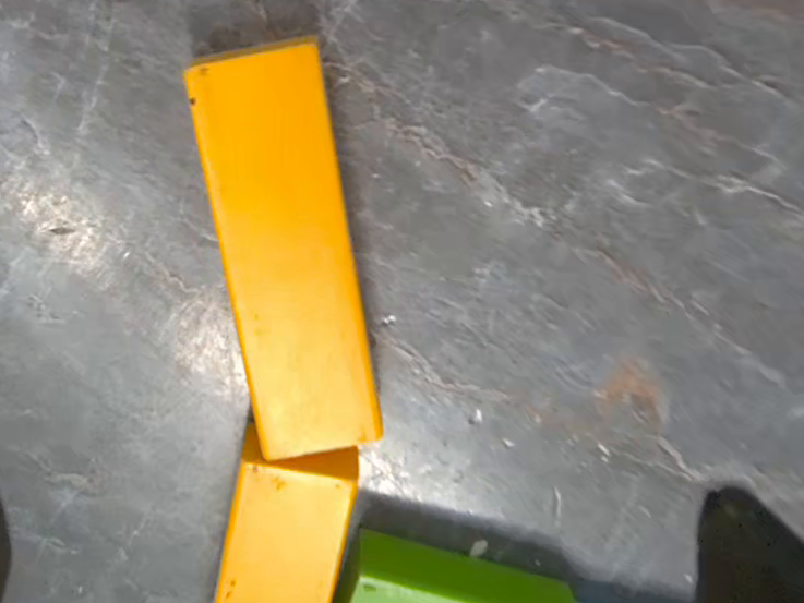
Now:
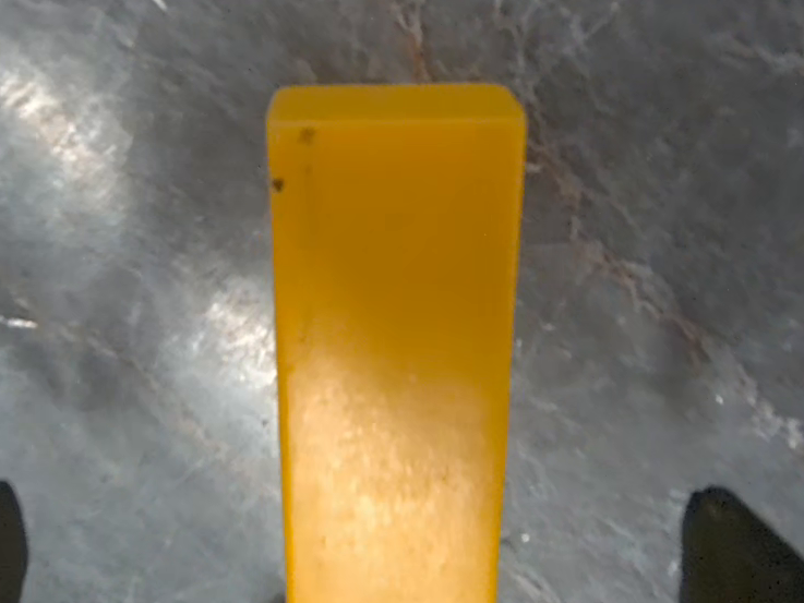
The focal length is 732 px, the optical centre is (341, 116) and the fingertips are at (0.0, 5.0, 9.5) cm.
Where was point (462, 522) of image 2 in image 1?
[334, 287]
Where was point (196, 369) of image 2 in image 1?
[173, 241]
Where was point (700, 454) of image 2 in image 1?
[486, 241]
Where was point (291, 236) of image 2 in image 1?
[206, 133]
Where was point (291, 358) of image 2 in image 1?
[221, 213]
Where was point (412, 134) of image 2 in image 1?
[258, 61]
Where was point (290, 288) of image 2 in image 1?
[212, 169]
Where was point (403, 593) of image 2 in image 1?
[310, 343]
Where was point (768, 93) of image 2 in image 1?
[464, 12]
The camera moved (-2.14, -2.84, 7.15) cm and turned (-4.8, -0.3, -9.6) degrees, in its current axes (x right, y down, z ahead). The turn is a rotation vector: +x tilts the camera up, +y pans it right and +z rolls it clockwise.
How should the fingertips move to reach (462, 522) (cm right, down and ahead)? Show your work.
Match in image 1: (334, 287)
Lens distortion: small
Corrected for the turn = (334, 287) rotated by (4.8, 0.3, 9.6) degrees = (315, 221)
Disparity in y = 221 - 522 = -301 px
Pixels from centre = 221 - 116 = 105 px
Depth = (focal length · move down - pixels from centre · move ahead) / disparity = (732 · (-2.84) - 105 · 7.15) / (-301) = (-2078.88 - 750.75) / (-301) = -2829.63 / (-301) = 9.4 cm
Right of the camera ≈ 1.5 cm
Down from the camera ≈ 4.9 cm
From the fingertips = (right, down, depth) - fingertips = (1.5, 4.9, 9.4) - (0.0, 5.0, 9.5) = (1.5, -0.1, -0.1) cm
Between the fingers? yes
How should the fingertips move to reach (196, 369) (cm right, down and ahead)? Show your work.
Match in image 1: (173, 241)
Lens distortion: small
Corrected for the turn = (173, 241) rotated by (4.8, 0.3, 9.6) degrees = (165, 150)
Disparity in y = 150 - 369 = -219 px
Pixels from centre = 150 - 116 = 34 px
Depth = (focal length · move down - pixels from centre · move ahead) / disparity = (732 · (-2.84) - 34 · 7.15) / (-219) = (-2078.88 - 243.1) / (-219) = -2321.98 / (-219) = 10.6 cm
Right of the camera ≈ -2.1 cm
Down from the camera ≈ 3.4 cm
From the fingertips = (right, down, depth) - fingertips = (-2.1, 3.4, 10.6) - (0.0, 5.0, 9.5) = (-2.1, -1.6, 1.1) cm
Between the fingers? no
